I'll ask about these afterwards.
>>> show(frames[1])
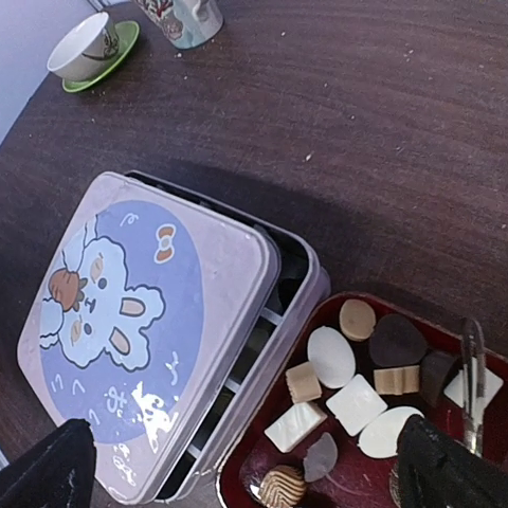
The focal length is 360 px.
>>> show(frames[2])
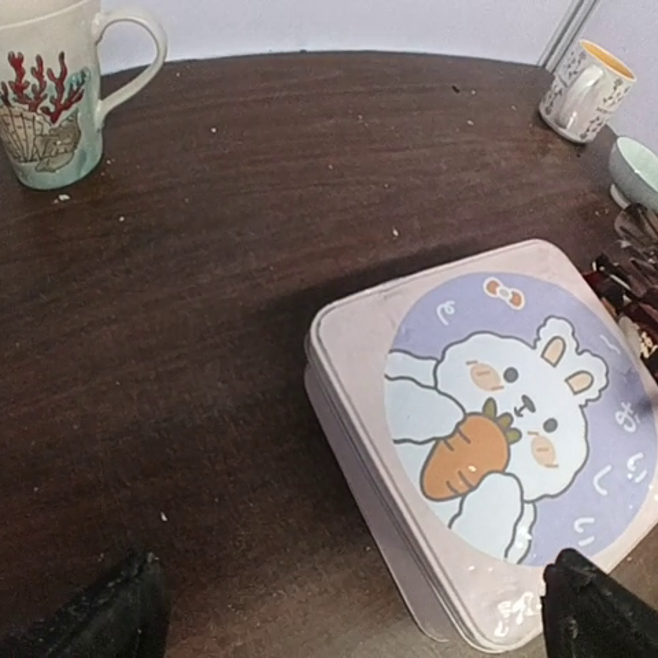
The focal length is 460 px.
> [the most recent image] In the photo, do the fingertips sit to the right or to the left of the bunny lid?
left
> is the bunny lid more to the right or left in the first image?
left
